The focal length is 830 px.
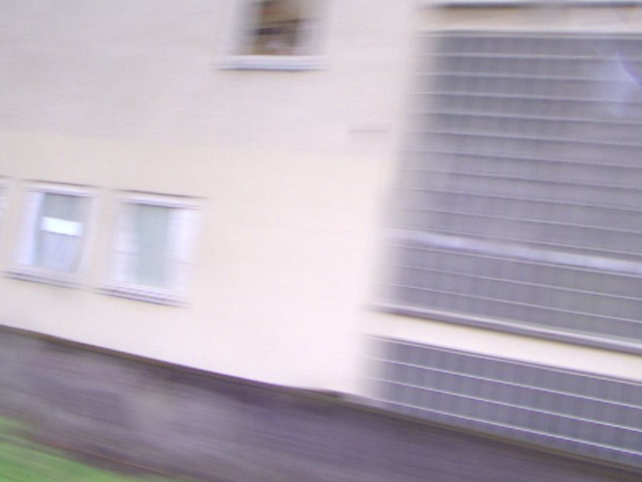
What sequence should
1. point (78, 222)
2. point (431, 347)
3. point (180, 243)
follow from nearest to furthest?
point (431, 347)
point (180, 243)
point (78, 222)

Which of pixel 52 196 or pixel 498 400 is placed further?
pixel 52 196

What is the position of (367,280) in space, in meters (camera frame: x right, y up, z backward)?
(0.49, -0.40, -8.74)

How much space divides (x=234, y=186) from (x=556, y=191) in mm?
3639

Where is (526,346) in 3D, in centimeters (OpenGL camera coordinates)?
(201, -99, -798)

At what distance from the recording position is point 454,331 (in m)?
8.32

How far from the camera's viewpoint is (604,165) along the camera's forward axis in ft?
26.6

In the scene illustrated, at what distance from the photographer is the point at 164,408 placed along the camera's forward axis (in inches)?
304

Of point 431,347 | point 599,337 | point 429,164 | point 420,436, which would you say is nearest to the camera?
point 420,436

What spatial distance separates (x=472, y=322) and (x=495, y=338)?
283mm

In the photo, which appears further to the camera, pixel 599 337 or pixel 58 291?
pixel 58 291

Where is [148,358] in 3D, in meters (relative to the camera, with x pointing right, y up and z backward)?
(-1.69, -1.11, -8.12)

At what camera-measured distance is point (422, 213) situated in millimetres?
8702

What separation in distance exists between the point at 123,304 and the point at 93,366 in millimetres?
1838

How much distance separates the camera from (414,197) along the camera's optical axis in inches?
356

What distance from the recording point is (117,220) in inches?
409

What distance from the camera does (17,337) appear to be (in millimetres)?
8937

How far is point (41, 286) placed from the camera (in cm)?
1070

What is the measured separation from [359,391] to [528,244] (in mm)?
2242

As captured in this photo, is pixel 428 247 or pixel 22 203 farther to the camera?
pixel 22 203

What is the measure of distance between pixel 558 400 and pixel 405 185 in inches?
105

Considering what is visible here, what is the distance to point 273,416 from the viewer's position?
279 inches

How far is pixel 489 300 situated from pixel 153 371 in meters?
3.39
